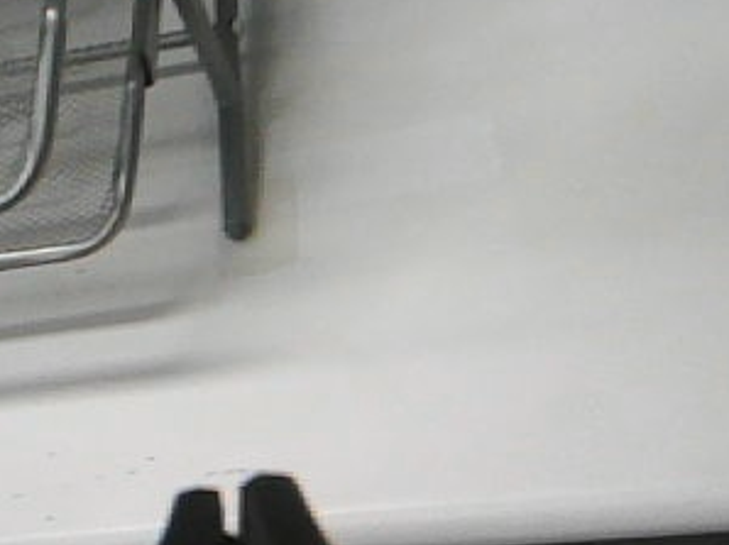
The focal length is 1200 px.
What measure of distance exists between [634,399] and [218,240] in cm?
15.8

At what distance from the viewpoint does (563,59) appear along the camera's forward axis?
450 millimetres

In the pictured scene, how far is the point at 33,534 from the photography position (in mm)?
400

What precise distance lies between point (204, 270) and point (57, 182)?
0.078 metres

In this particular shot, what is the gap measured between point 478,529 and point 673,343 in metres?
0.083

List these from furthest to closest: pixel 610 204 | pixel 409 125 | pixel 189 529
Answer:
pixel 409 125 > pixel 610 204 > pixel 189 529

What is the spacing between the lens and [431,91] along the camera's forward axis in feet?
1.496

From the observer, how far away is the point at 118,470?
40.5 centimetres

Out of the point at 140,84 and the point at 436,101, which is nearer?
the point at 140,84

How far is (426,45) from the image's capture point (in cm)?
46.8

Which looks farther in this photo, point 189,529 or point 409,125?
point 409,125

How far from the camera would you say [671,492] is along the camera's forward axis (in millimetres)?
362

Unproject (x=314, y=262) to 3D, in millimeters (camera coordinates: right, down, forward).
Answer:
(-18, -3, 429)

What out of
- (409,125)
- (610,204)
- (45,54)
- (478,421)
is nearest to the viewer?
(45,54)

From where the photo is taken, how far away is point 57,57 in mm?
344

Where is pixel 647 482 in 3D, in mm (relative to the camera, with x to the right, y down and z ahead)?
(81, 61, 365)

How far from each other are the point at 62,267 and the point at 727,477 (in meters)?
0.244

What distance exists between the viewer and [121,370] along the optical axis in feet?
1.393

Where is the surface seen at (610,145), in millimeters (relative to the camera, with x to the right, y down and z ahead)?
(83, -44, 426)

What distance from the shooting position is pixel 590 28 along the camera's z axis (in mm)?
454

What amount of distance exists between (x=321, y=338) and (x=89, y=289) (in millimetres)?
96

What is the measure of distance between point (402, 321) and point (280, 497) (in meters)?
0.303

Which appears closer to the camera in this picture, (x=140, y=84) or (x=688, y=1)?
(x=140, y=84)
